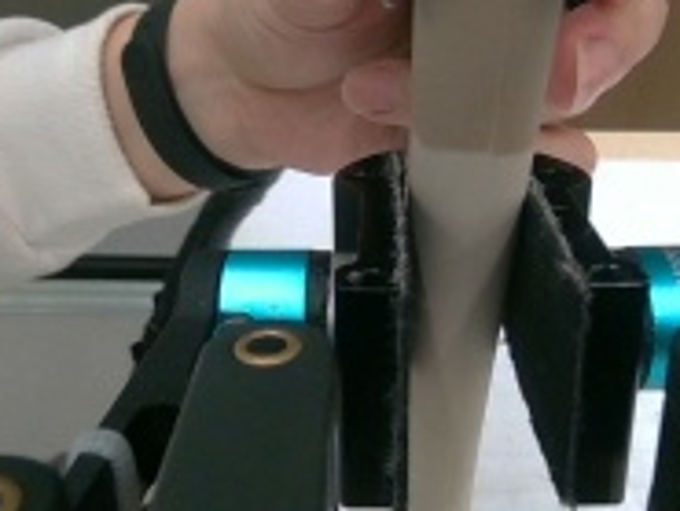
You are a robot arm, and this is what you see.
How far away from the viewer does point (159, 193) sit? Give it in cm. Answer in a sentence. Point (159, 193) sits about 26.5 cm away.
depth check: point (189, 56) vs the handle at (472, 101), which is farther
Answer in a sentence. My answer is point (189, 56).
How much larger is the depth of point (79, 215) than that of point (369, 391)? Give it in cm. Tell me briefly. Estimated 18.7 cm.
